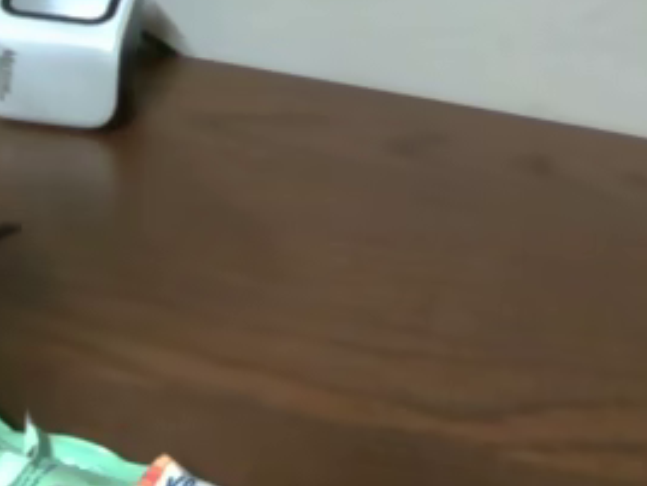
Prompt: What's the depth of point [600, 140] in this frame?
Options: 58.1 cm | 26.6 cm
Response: 58.1 cm

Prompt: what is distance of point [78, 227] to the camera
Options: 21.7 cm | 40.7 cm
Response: 40.7 cm

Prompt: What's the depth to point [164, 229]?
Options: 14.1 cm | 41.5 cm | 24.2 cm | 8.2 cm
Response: 41.5 cm

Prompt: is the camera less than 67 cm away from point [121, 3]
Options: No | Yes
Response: Yes

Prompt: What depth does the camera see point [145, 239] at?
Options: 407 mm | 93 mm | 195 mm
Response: 407 mm

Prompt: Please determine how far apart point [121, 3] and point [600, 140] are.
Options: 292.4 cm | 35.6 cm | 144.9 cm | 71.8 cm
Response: 35.6 cm

